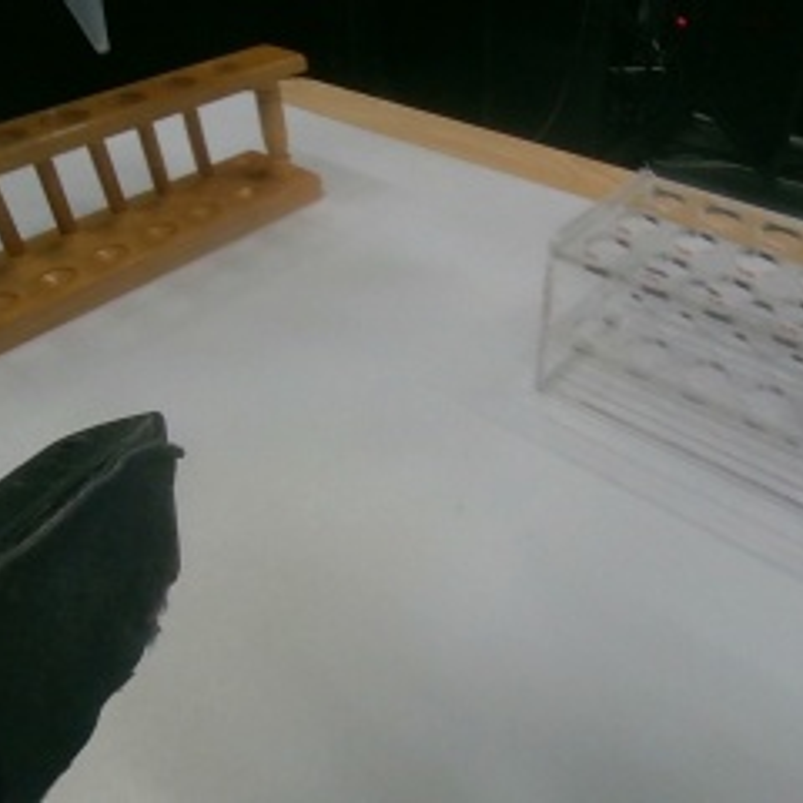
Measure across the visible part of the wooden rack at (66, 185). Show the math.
Real span ≈ 9.2 cm
Opposite edges: (44, 110), (102, 302)
Span in the image = √((102 − 44)² + (302 − 110)²) = 201 px
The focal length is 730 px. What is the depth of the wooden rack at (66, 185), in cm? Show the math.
Depth = focal length × real span ÷ span in the image = 730 × 9.2 ÷ 201 = 33.4 cm
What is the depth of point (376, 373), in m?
0.327
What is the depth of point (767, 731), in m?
0.205
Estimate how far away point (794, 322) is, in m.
0.240
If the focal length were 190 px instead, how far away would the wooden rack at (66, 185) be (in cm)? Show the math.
Depth = focal length × real span ÷ span in the image = 190 × 9.2 ÷ 201 = 8.7 cm
